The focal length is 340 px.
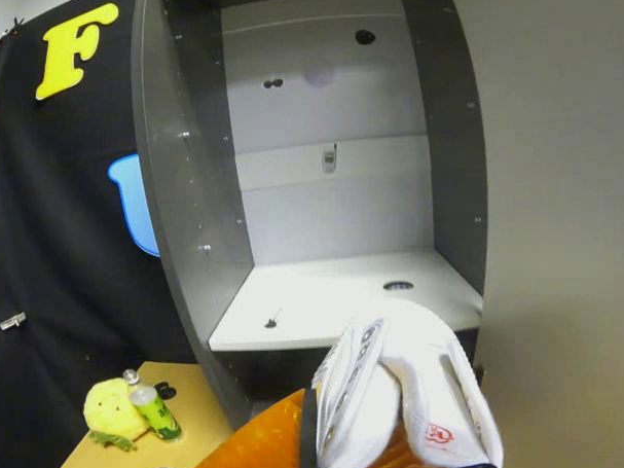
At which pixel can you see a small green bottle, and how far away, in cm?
(155, 409), 46.9 cm

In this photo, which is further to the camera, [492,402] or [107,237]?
[107,237]

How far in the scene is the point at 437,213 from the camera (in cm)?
57.3

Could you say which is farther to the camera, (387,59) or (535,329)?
(387,59)

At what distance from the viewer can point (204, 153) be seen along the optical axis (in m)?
0.42

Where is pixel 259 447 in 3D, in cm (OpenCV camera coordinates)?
(-1.8, 7.7, 8.6)

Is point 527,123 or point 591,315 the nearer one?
point 591,315

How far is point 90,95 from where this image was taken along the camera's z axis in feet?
1.97

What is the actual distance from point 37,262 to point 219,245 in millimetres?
664

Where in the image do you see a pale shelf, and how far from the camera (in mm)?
(328, 304), 429 mm

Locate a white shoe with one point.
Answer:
(404, 391)

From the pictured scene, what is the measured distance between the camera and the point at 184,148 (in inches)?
13.93

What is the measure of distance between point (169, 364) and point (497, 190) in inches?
34.60

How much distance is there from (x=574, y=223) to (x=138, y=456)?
0.77 metres

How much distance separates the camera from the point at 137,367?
78.2 centimetres

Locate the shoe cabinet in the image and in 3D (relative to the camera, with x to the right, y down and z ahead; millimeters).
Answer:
(193, 207), at (-136, -36, 370)

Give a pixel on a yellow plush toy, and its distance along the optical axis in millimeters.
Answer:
(111, 411), 470 millimeters

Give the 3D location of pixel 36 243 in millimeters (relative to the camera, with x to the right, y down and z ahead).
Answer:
(-730, 15, 670)

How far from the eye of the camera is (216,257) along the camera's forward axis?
1.395 feet

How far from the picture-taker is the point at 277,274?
1.888ft

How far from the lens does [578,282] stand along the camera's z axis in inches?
7.29

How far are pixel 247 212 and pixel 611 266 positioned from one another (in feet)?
1.82
